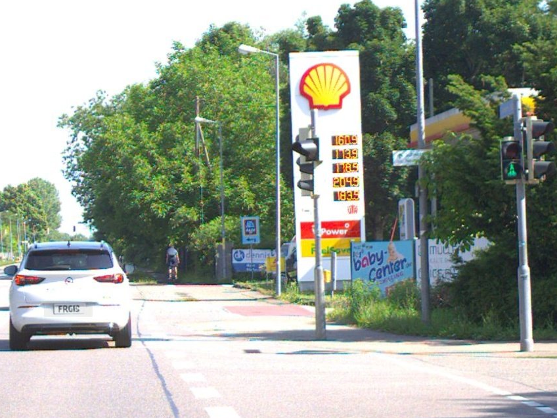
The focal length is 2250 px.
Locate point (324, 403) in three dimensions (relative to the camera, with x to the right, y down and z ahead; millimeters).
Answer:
(438, 1823, 21334)

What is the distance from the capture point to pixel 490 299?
124 feet

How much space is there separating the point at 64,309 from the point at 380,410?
1284cm

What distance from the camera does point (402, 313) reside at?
4092 centimetres

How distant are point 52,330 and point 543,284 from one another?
7.07 meters

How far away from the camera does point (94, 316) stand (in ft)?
106

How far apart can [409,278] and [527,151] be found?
18.2 m

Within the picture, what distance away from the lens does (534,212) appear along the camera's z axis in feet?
120

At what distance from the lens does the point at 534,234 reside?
37.7 metres

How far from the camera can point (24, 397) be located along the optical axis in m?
22.7

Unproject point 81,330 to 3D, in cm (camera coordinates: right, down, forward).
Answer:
(-285, 175, 3249)

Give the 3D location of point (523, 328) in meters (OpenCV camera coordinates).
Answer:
(3.88, 1.89, 36.07)

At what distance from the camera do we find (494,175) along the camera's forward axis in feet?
123

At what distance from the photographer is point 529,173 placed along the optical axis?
30563mm

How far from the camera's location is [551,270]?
1462 inches
